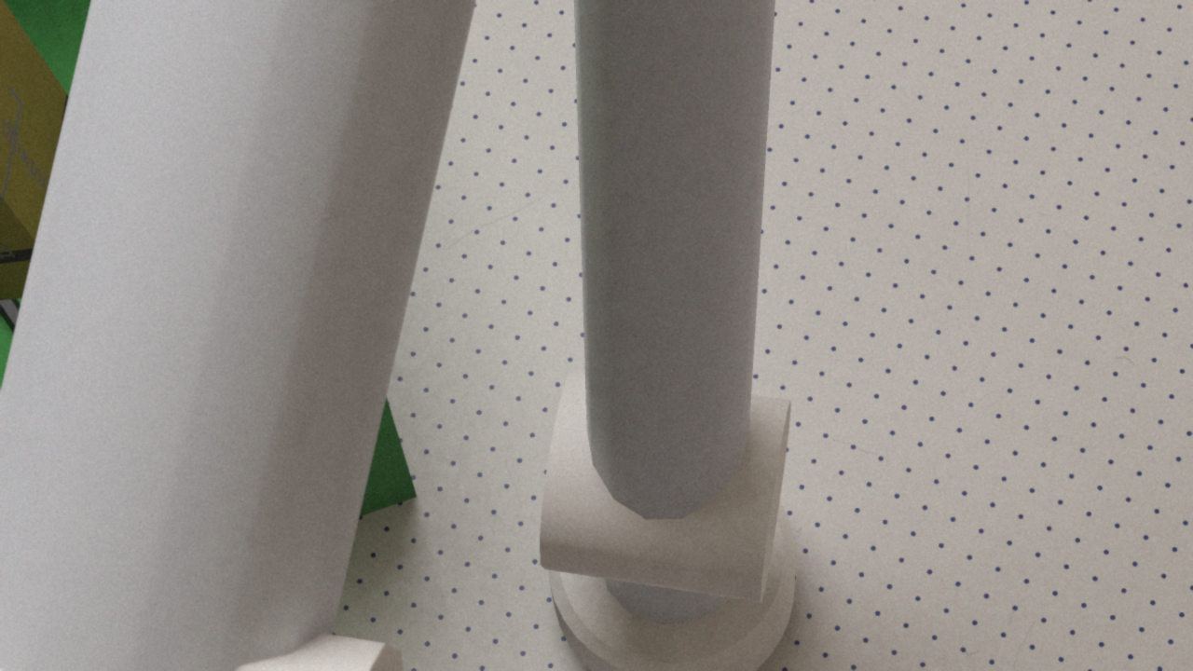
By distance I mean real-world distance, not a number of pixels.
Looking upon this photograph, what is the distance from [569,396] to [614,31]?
0.708ft

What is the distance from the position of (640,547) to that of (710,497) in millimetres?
27

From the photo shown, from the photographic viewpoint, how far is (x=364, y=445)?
361 mm

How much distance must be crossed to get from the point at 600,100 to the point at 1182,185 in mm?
387

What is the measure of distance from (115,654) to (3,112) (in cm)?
50.1

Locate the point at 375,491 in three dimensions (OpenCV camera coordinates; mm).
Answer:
(-74, 52, 974)

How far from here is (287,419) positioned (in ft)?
1.141

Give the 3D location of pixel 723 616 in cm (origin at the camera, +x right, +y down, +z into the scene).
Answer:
(4.1, 9.0, 93.4)

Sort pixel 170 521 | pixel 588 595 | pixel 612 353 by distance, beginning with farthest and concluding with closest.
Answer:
pixel 588 595 > pixel 612 353 > pixel 170 521

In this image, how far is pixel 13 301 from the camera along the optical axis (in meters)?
1.016

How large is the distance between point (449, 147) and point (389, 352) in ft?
2.242

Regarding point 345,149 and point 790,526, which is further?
point 790,526

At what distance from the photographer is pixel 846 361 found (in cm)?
100.3

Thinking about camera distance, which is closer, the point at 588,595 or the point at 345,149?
the point at 345,149

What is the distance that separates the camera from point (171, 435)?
0.343 m

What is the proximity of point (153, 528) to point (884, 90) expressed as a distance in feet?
2.380

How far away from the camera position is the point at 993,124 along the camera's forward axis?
1036 millimetres

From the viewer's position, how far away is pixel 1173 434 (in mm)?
988

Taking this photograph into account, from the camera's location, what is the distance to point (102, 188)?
0.349m

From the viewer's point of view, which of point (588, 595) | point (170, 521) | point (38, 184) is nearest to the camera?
point (170, 521)

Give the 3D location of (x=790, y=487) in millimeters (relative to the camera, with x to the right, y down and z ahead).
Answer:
(66, 52, 987)

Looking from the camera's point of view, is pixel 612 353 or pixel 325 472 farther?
pixel 612 353

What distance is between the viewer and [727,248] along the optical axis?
0.741 metres
